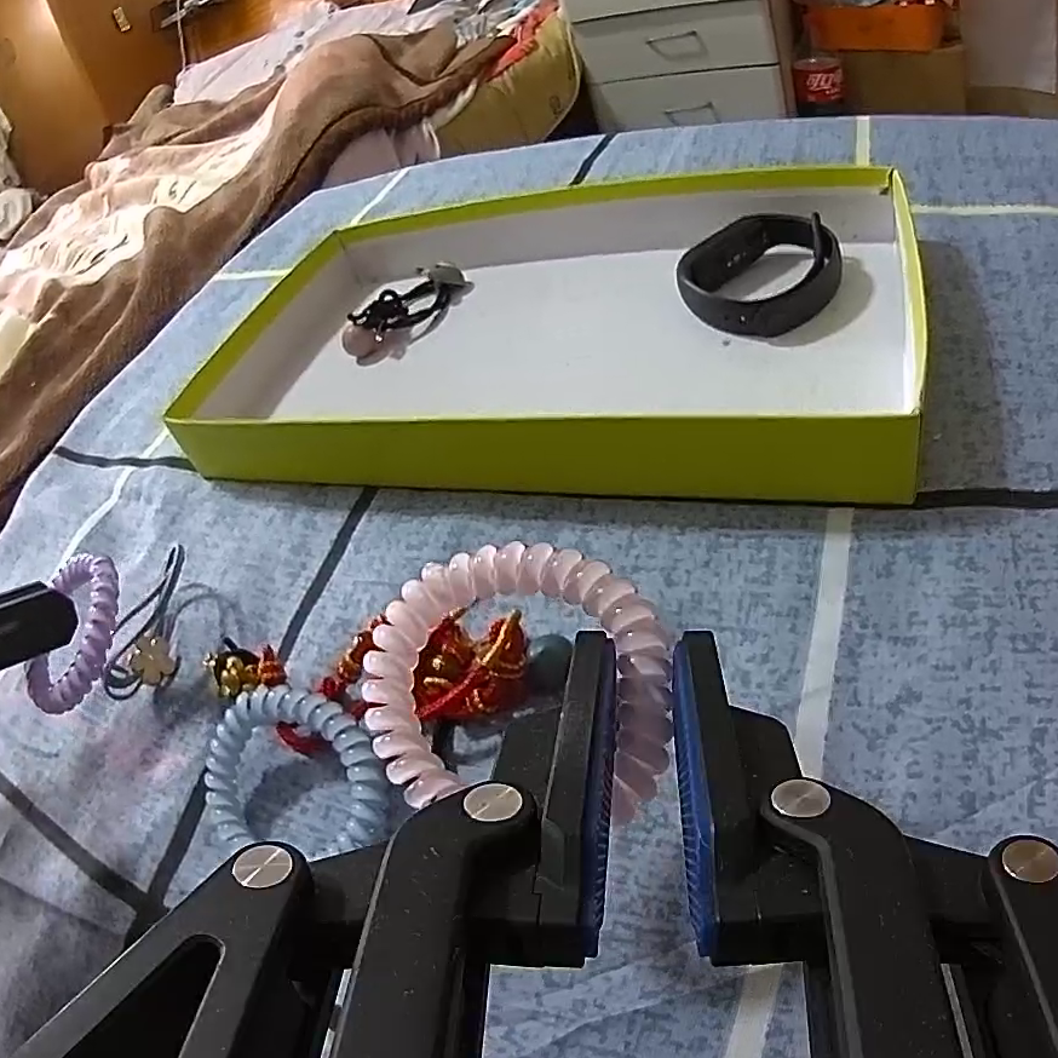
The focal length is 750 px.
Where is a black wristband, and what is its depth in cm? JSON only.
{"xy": [746, 237], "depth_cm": 27.8}
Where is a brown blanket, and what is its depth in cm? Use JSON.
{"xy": [6, 385], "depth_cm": 55.4}
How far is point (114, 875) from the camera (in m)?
0.152
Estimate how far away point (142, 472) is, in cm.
29.1
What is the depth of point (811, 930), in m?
0.065
